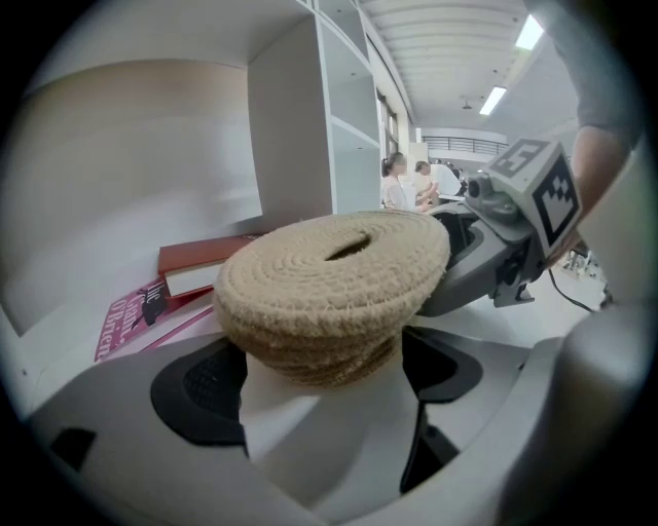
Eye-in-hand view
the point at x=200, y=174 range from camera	31 centimeters.
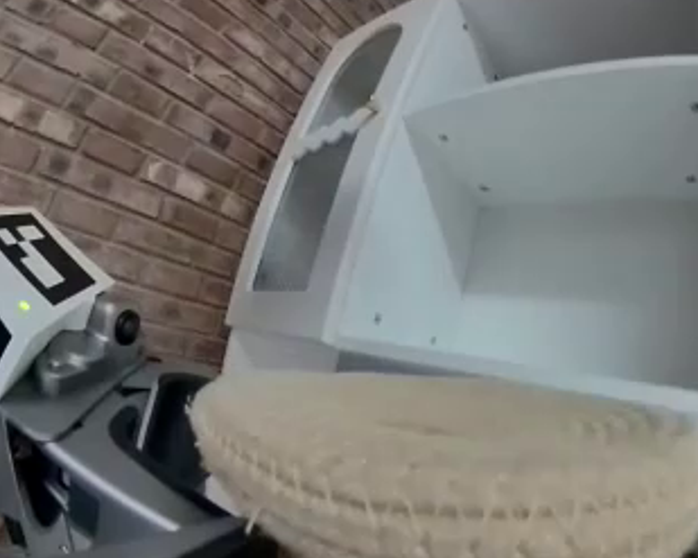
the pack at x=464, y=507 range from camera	4 centimeters.
